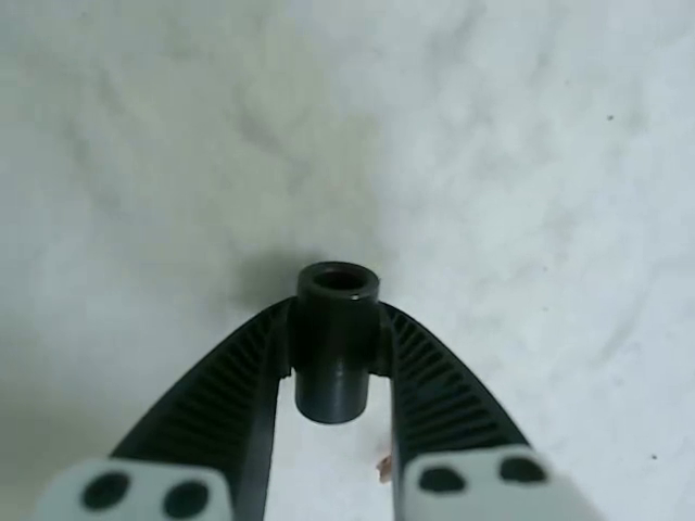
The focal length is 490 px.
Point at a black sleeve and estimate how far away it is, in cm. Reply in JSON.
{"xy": [338, 347], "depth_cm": 11.8}
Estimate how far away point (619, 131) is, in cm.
13.2
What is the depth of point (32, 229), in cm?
12.2
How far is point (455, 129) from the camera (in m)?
0.127
